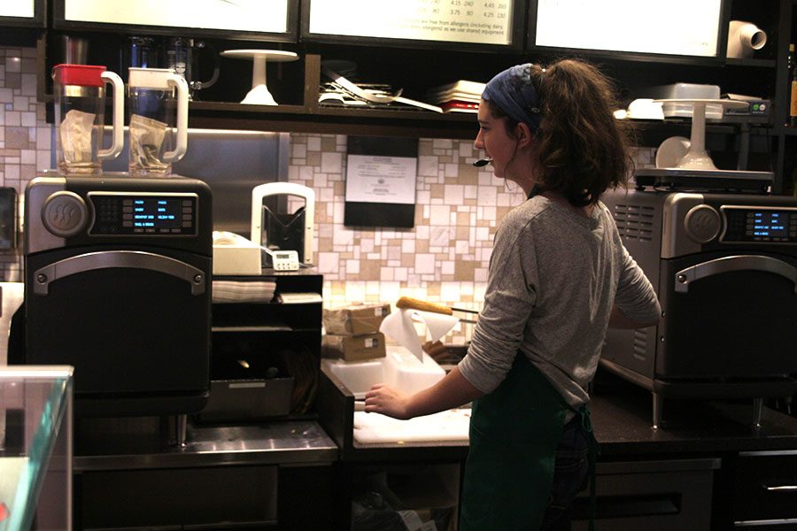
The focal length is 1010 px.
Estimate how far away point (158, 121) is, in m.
2.555
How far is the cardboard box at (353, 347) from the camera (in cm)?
298.4
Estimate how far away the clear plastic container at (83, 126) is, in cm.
249.6
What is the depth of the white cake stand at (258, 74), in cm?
291.0
